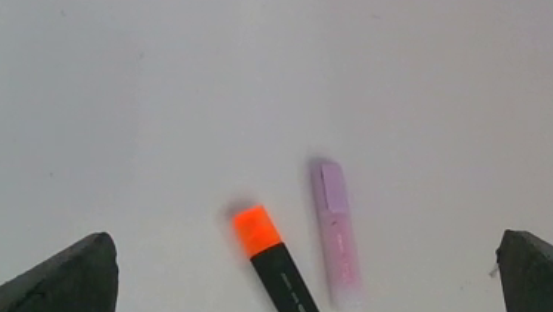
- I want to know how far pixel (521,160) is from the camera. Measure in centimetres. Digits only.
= 55
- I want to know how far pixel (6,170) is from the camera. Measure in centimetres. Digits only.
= 45
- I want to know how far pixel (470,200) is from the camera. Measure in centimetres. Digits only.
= 52
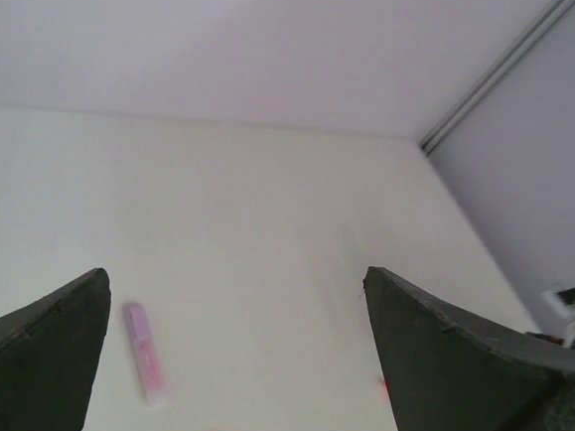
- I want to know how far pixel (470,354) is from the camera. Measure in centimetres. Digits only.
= 8
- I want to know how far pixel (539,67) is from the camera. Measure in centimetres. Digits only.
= 86
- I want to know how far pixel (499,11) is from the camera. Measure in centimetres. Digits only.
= 81
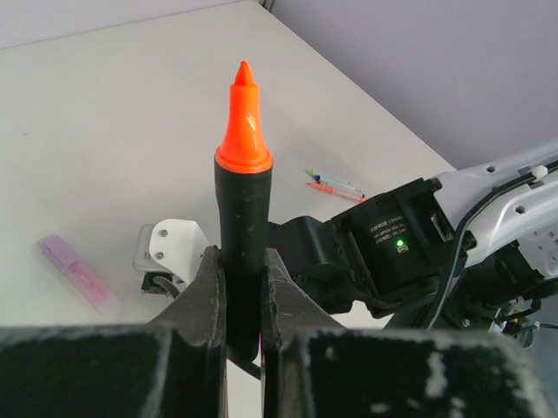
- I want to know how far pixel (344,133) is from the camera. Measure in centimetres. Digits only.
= 75
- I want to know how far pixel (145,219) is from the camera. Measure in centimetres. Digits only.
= 49
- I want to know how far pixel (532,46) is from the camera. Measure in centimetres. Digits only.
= 70
